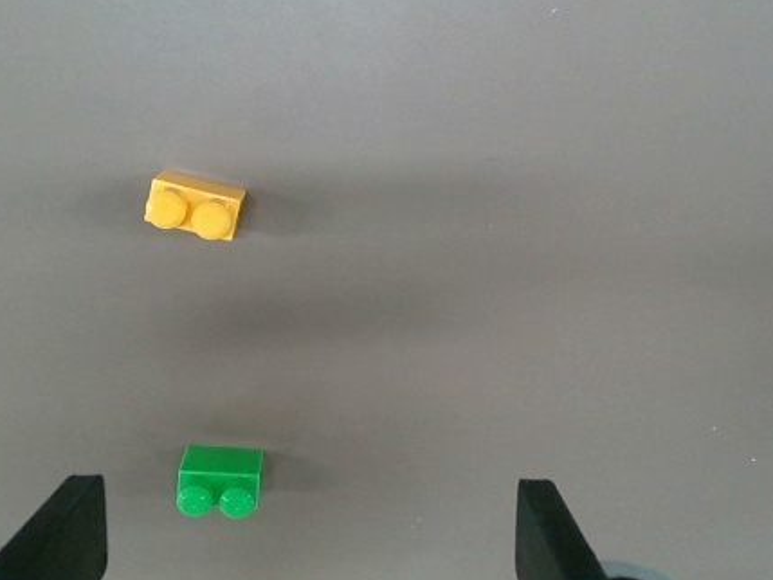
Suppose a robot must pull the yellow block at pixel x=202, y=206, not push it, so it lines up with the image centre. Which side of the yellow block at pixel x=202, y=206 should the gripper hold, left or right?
Right.
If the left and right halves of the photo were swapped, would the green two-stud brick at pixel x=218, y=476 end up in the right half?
Yes.
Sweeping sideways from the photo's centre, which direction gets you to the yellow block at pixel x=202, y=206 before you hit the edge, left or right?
Left.
